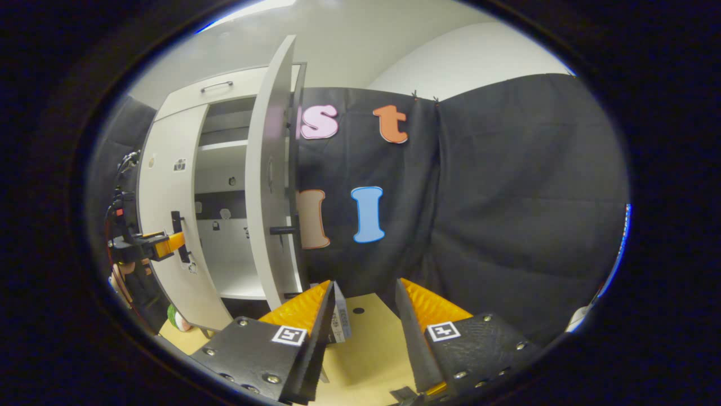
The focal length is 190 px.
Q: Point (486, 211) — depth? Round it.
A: 61 cm
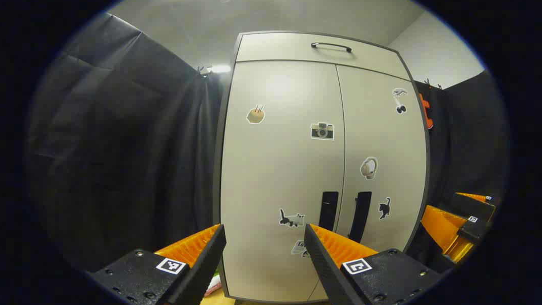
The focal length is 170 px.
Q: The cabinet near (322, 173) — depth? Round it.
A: 30 cm
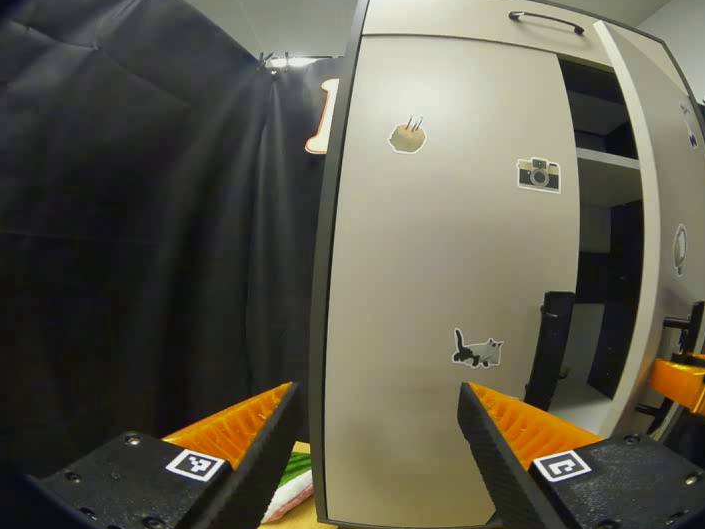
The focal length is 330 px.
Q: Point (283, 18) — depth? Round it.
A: 90 cm
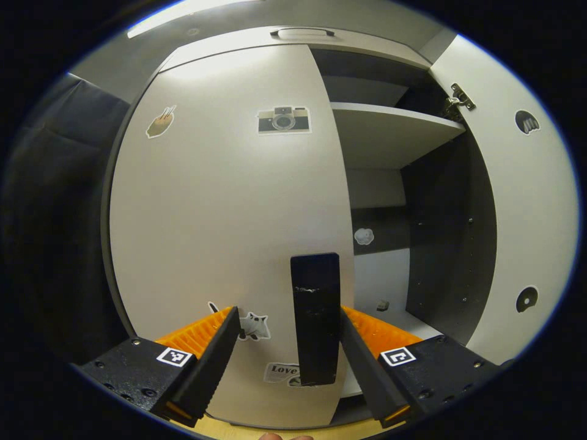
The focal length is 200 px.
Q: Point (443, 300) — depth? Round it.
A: 26 cm
